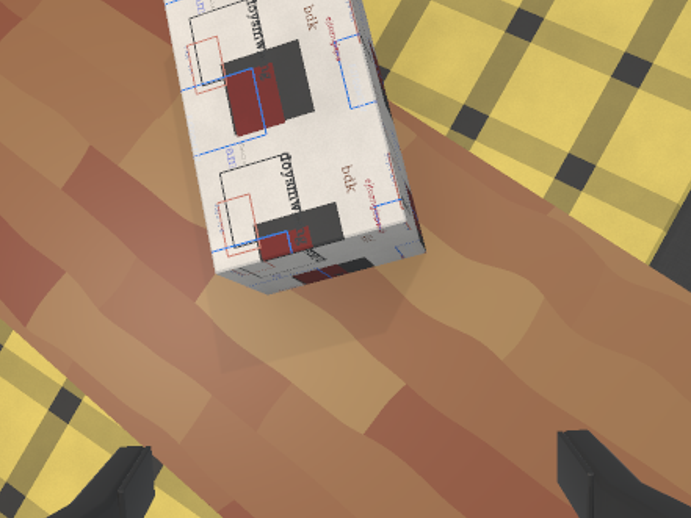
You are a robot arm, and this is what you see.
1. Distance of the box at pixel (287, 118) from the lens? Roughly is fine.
About 12 inches.
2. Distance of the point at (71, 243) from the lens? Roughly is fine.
About 15 inches.
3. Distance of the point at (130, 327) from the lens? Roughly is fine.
About 15 inches.
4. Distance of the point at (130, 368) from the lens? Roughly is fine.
About 15 inches.
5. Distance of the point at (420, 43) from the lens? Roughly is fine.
About 14 inches.
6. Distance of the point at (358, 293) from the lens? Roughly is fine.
About 14 inches.
